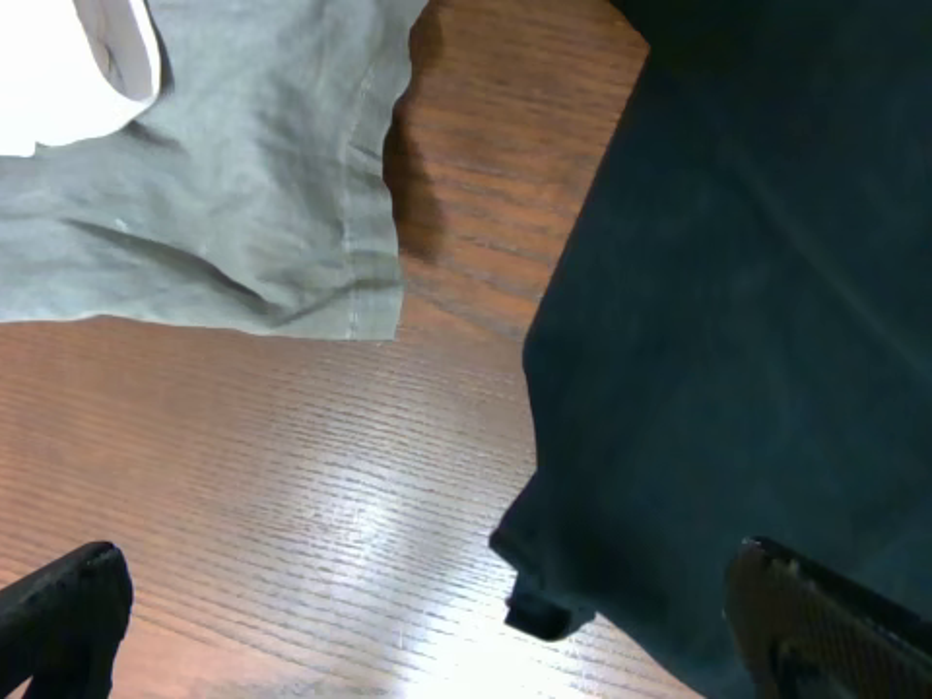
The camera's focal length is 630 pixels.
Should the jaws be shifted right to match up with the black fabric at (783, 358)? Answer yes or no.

yes

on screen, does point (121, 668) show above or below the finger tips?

below

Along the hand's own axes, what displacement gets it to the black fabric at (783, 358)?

15.3 centimetres to the right, 5.0 centimetres down and 17.1 centimetres forward

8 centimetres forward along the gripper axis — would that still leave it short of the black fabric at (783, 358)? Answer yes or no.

yes

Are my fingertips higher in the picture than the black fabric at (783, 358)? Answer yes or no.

no

